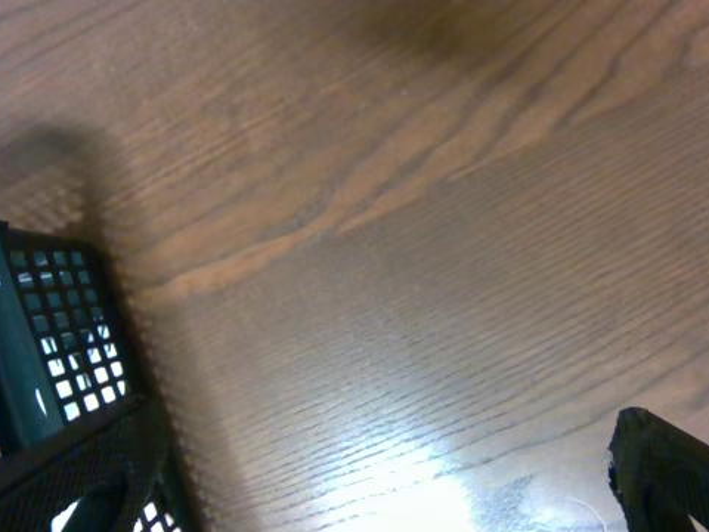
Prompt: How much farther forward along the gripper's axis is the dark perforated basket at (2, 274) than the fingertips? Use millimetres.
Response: 142 millimetres along the approach axis.

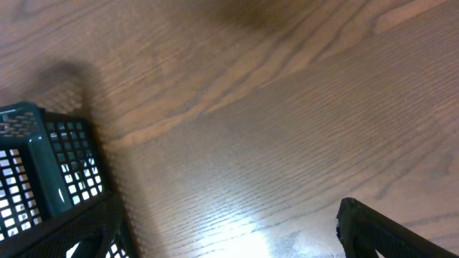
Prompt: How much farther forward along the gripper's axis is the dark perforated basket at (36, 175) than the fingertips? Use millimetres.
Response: 190 millimetres along the approach axis.

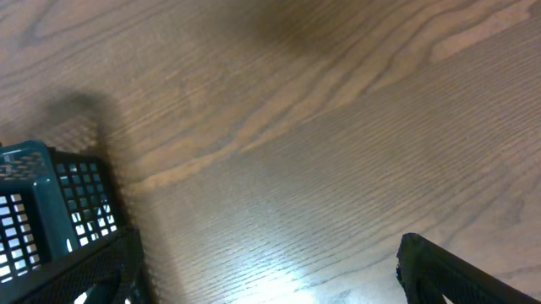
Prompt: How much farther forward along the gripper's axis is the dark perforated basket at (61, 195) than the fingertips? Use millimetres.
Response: 131 millimetres along the approach axis.

